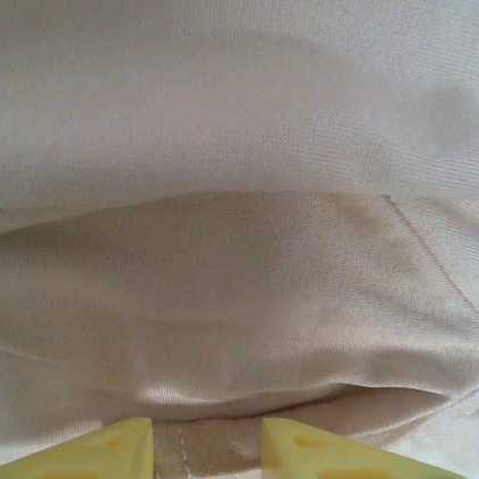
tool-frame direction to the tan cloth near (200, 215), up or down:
up
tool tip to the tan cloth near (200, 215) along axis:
1.2cm
